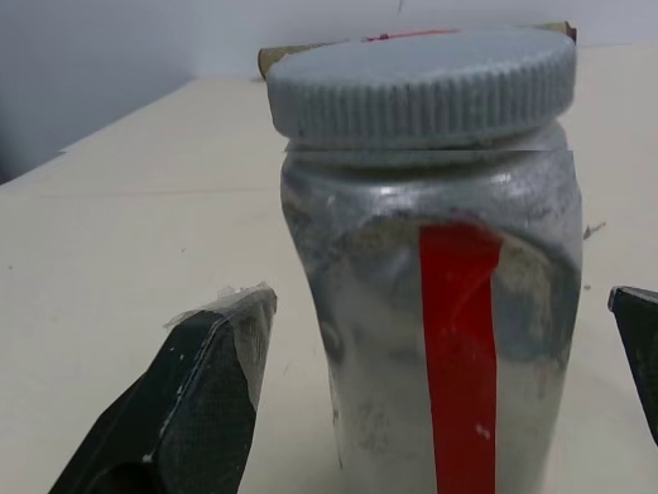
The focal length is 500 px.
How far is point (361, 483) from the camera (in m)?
0.108
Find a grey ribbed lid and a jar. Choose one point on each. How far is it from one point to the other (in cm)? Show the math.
Grey ribbed lid: at (478, 85), depth ≈ 6.1 cm
Jar: at (432, 192), depth ≈ 6.6 cm
Offset across the image ≈ 1.3 cm
Depth offset = 6.6 - 6.1 = 0.5 cm
Straight-line distance = √(offset across the image² + depth offset²) = √(1.3² + 0.5²) = 1.4 cm
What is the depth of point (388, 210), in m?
0.067
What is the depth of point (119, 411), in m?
0.061
